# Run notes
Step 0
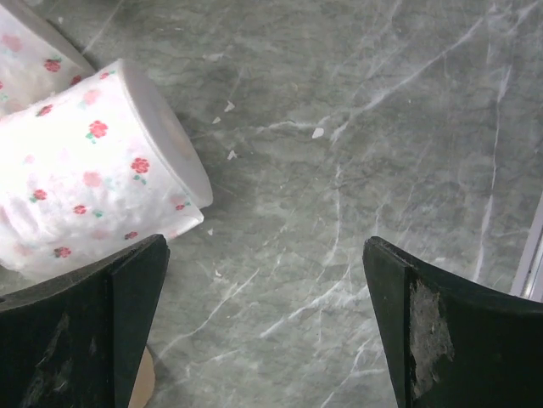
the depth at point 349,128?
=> around 0.280 meters
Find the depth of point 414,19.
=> around 0.278 meters
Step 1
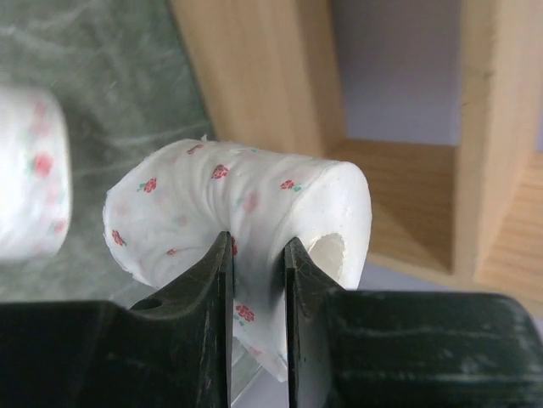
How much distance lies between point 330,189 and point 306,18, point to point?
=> around 0.280 meters
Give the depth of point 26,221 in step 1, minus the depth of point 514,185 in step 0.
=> -0.099 meters
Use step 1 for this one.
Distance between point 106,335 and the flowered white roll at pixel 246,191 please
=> around 0.124 meters
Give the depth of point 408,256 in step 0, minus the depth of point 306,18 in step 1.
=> -0.244 meters
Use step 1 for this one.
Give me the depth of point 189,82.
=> around 0.346 meters
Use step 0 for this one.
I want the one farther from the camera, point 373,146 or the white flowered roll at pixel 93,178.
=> point 373,146
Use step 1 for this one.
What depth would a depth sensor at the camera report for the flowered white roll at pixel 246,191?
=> around 0.156 meters
